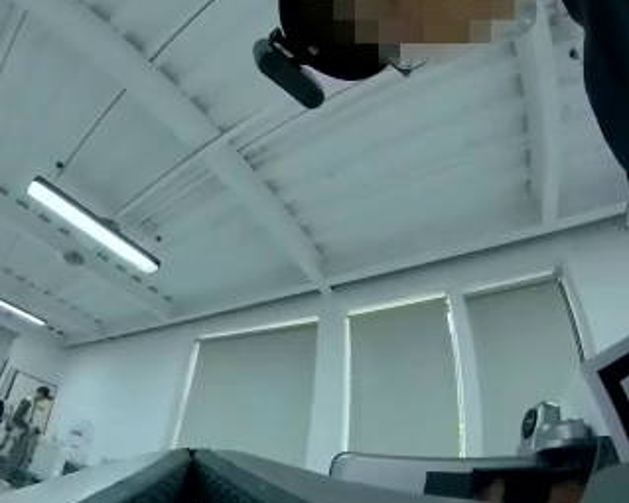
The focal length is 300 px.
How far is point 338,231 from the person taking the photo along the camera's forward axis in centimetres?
250.7

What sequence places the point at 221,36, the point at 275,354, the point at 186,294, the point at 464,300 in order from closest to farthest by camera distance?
1. the point at 221,36
2. the point at 464,300
3. the point at 275,354
4. the point at 186,294

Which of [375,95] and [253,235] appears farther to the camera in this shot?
[253,235]

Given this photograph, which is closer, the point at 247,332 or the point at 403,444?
the point at 403,444

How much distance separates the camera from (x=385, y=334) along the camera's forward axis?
2.484 m

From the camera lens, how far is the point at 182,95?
60.04 inches

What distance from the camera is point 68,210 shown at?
1.630 m

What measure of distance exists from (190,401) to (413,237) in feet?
8.754

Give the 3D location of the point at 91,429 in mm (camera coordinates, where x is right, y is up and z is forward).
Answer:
(-2870, -2438, 2794)

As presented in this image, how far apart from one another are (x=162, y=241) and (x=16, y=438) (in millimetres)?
3873

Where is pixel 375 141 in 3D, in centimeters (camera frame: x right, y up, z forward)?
(38.7, 66.0, 190.8)

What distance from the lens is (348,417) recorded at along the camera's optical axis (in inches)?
84.42

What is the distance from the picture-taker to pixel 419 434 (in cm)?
194.2

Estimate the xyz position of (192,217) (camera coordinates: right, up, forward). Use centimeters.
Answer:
(-95.8, 29.8, 229.8)

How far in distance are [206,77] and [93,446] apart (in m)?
4.302

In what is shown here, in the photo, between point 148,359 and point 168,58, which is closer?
point 168,58

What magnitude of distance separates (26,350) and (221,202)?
4.624m

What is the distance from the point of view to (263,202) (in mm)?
2018

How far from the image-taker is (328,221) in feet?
7.952

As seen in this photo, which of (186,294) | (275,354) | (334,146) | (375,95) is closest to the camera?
(375,95)

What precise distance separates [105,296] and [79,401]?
1.890 meters

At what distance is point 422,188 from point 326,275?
100.8cm

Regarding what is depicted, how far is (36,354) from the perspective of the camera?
3.320m
